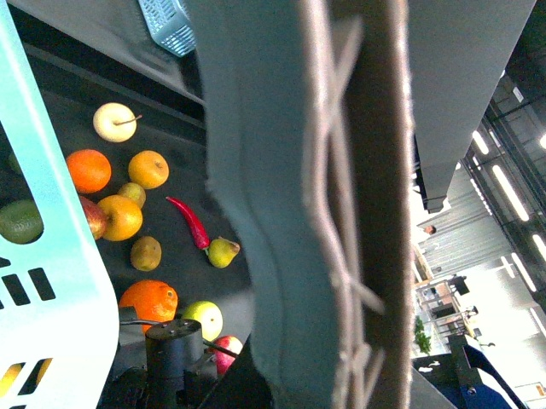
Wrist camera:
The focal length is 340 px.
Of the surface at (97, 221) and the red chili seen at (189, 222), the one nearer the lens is the surface at (97, 221).
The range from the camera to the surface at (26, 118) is eighteen centimetres.
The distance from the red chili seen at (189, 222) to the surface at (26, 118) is sixty-four centimetres.
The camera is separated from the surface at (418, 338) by seven centimetres.
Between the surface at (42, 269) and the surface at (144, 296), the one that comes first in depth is the surface at (42, 269).
